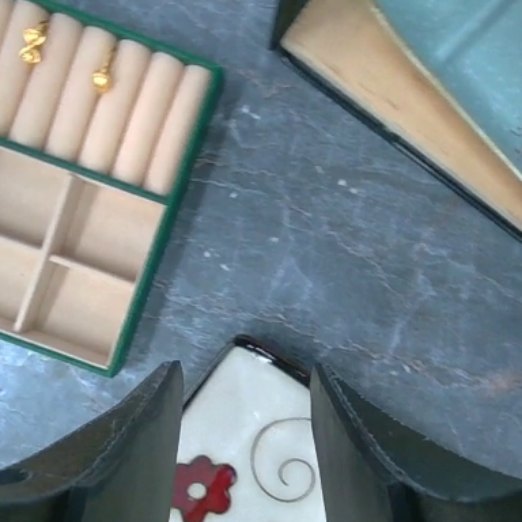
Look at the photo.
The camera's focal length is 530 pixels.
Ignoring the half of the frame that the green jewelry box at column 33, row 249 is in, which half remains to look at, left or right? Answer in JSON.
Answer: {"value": "right"}
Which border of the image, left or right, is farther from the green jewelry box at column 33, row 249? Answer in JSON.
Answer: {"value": "right"}
